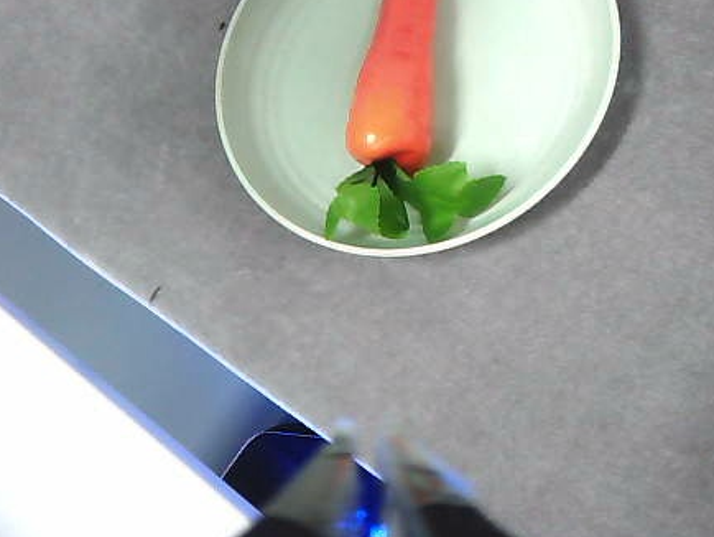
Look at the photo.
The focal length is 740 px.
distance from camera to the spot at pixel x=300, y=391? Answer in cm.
Estimated at 36.1 centimetres.

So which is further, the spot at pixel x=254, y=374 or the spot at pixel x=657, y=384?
My answer is the spot at pixel x=254, y=374.

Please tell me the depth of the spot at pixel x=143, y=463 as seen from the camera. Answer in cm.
Roughly 37.4 centimetres.

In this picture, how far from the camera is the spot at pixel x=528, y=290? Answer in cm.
About 34.4 centimetres from the camera.

